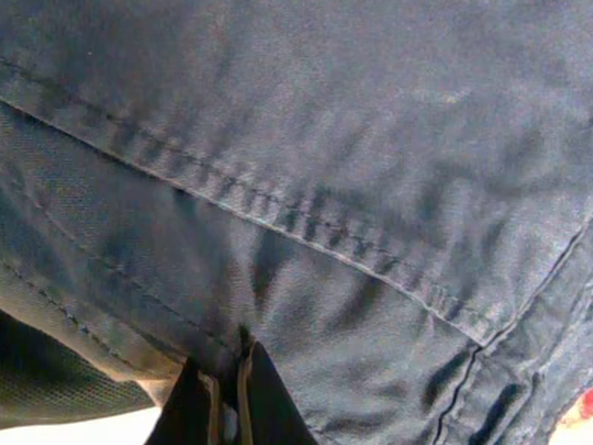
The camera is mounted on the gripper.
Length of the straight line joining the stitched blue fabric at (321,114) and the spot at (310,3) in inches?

Around 1 in.

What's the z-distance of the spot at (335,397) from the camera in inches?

Around 5 in.

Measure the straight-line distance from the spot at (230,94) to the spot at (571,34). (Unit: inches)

Around 3 in.

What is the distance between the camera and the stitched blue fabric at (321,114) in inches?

Around 4 in.

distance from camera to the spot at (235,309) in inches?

Around 4 in.

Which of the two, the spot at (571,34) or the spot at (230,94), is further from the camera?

The spot at (571,34).

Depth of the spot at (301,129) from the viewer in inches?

Around 4 in.

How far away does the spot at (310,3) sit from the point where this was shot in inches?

Around 4 in.

